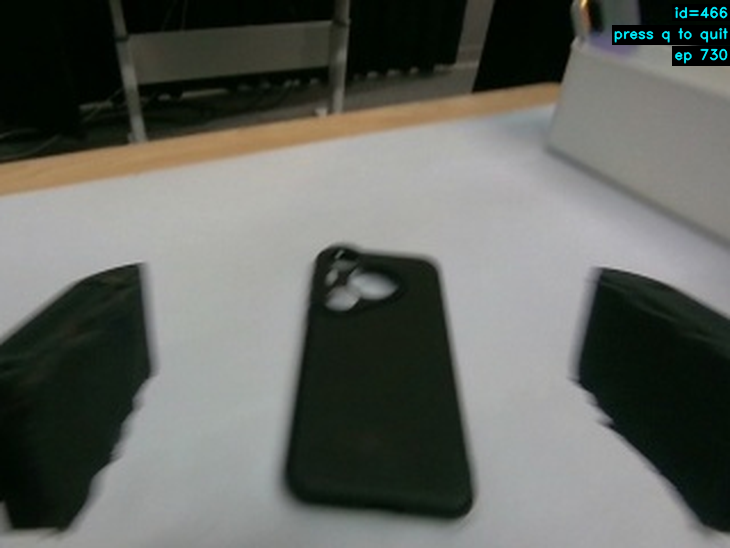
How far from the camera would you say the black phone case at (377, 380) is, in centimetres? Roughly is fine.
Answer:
The camera is separated from the black phone case at (377, 380) by 24 centimeters.
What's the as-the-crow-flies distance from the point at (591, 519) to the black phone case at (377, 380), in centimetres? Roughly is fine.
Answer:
The real-world distance between the point at (591, 519) and the black phone case at (377, 380) is approximately 10 centimeters.
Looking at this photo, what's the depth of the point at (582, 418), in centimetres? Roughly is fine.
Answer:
Measured from the camera, the point at (582, 418) is 25 centimeters away.
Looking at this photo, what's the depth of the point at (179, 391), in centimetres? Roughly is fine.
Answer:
Looking through the camera, the point at (179, 391) is about 23 centimeters away.
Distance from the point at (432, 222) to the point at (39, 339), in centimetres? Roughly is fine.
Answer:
The point at (432, 222) lies at a distance from the point at (39, 339) of about 32 centimeters.
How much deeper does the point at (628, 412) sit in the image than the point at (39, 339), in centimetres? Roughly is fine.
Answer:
The additional distance from the camera to the point at (628, 412), beyond the point at (39, 339), is 2 centimeters.
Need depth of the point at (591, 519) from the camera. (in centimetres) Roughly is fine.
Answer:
The photo places the point at (591, 519) at a depth of 21 centimeters.
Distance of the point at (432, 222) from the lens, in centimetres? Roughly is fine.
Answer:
The distance between the lens and the point at (432, 222) is 37 centimeters.
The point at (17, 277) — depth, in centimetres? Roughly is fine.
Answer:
The point at (17, 277) appears at a camera distance of 27 centimeters.
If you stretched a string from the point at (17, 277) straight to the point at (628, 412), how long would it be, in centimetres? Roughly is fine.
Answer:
From the point at (17, 277) to the point at (628, 412) it is 31 centimeters.
